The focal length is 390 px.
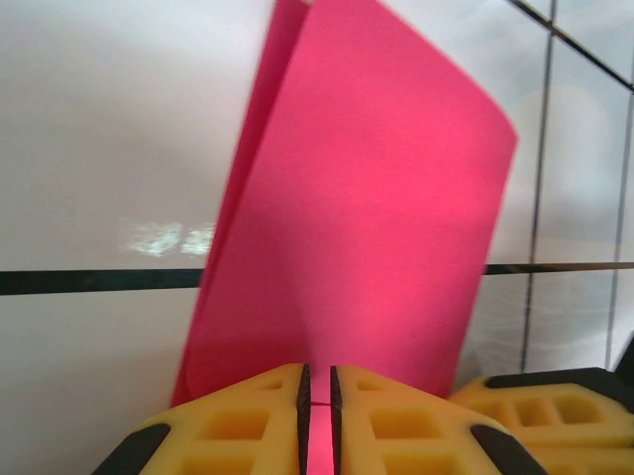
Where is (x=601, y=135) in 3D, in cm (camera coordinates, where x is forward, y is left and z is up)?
(19.9, -14.7, 5.4)

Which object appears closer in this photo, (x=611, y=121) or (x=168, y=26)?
(x=168, y=26)

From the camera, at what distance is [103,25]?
0.225 feet

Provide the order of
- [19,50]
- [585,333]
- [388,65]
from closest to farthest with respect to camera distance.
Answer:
[19,50] < [388,65] < [585,333]

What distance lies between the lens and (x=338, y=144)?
99 mm

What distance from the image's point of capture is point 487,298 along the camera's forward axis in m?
0.15

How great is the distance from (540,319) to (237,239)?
5.89 inches

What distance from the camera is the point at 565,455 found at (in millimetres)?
98

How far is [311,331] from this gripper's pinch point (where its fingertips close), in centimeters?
1.2

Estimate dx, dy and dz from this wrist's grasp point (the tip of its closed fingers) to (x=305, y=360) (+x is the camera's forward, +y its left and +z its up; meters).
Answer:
(0.005, 0.004, 0.004)

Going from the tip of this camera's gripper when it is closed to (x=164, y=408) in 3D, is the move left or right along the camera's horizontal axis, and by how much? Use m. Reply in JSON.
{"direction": "left", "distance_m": 0.032}

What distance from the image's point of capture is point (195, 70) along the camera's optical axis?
79 millimetres

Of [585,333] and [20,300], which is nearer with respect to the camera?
[20,300]

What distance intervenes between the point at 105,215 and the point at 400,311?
0.08m

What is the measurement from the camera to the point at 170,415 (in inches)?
2.64

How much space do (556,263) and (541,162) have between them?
0.158 feet

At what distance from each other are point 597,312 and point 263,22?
8.86 inches

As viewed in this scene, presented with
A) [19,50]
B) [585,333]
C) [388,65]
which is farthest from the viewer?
[585,333]

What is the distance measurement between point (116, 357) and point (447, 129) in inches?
4.29

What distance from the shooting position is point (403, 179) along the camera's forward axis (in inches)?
4.45

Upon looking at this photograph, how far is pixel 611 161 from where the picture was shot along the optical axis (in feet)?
0.68

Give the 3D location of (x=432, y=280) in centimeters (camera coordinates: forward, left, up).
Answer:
(12.4, -3.7, -1.3)

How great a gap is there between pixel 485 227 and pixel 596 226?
0.11 m

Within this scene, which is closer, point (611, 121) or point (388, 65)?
point (388, 65)

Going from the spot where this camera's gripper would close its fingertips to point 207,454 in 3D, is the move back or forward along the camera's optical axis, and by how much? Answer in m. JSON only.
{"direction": "back", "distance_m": 0.036}

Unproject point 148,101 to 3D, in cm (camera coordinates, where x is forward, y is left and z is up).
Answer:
(7.4, 3.2, 2.6)

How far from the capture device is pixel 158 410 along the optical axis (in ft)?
0.26
